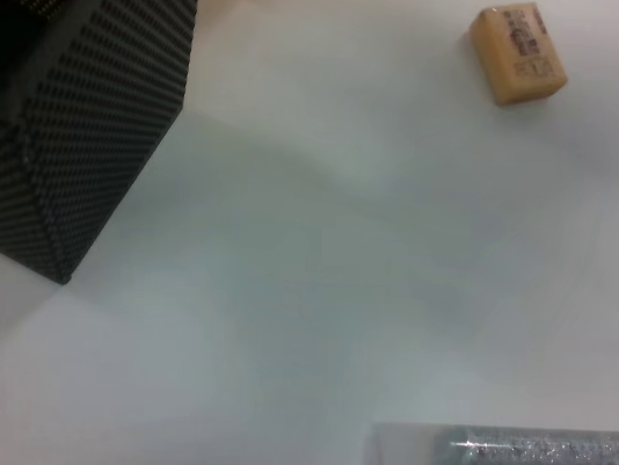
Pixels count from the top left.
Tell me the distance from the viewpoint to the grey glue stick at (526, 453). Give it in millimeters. I'd say 202 mm.
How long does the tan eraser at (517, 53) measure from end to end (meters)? That's around 0.035 m.
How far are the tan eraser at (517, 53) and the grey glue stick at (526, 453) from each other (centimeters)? Around 13.2 cm.
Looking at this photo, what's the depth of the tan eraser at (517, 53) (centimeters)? 24.3 cm or so.
